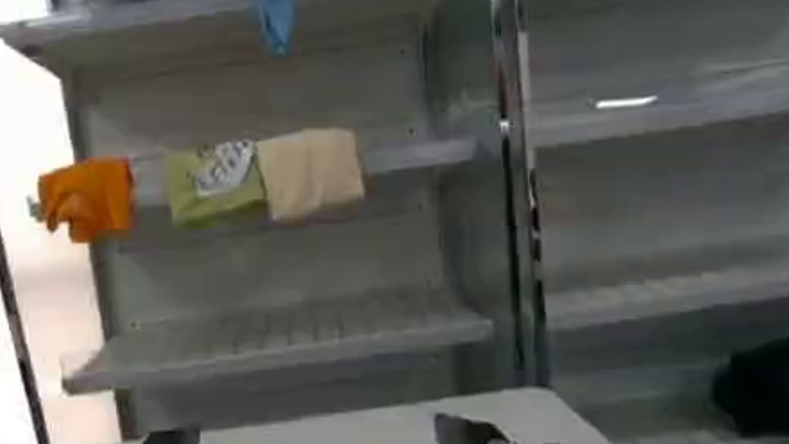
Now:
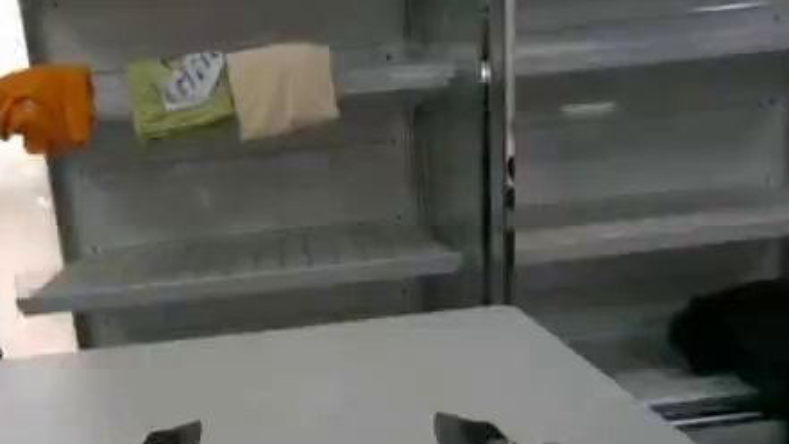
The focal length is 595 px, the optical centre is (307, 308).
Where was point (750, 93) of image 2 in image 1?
[777, 147]
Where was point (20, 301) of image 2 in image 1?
[64, 381]
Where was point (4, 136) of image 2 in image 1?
[51, 227]
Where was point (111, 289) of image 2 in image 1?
[151, 366]
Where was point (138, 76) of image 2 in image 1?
[174, 166]
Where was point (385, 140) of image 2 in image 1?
[412, 210]
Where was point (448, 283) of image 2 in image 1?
[480, 350]
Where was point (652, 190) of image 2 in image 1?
[684, 246]
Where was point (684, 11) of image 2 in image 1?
[701, 73]
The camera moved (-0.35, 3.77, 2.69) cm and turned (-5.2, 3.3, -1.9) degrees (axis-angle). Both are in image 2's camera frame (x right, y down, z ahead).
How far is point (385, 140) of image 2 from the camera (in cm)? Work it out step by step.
In image 1: (412, 210)
Lens distortion: small
Corrected for the turn = (412, 210) rotated by (5.2, -3.3, 1.9) degrees = (383, 158)
Shift in y = 158 - 140 = 18 px
Pixels from centre = 158 - 308 = -150 px
Depth = (focal length × move down - pixels from centre × move ahead) / shift = (595 × 3.77 - (-150) × 2.69) / 18 = (2243.15 - (-403.5)) / 18 = 2646.65 / 18 = 147.0 cm
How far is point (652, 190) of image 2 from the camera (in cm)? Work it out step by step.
In image 1: (684, 246)
Lens distortion: small
Corrected for the turn = (684, 246) rotated by (5.2, -3.3, 1.9) degrees = (645, 206)
Shift in y = 206 - 190 = 16 px
Pixels from centre = 206 - 308 = -102 px
Depth = (focal length × move down - pixels from centre × move ahead) / shift = (595 × 3.77 - (-102) × 2.69) / 16 = (2243.15 - (-274.38)) / 16 = 2517.53 / 16 = 157.3 cm
